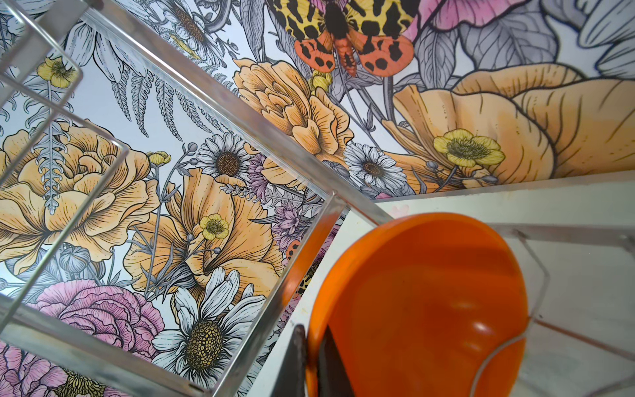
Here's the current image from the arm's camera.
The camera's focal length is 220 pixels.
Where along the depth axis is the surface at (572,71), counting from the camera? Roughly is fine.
The camera is 14 cm from the surface at (572,71).
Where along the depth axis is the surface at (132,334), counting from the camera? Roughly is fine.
The camera is 48 cm from the surface at (132,334).
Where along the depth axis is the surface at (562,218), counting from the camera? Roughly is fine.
The camera is 17 cm from the surface at (562,218).
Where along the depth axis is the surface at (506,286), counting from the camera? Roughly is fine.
The camera is 12 cm from the surface at (506,286).
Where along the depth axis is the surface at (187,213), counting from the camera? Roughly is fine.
The camera is 51 cm from the surface at (187,213).
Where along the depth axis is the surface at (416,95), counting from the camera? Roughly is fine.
The camera is 22 cm from the surface at (416,95).
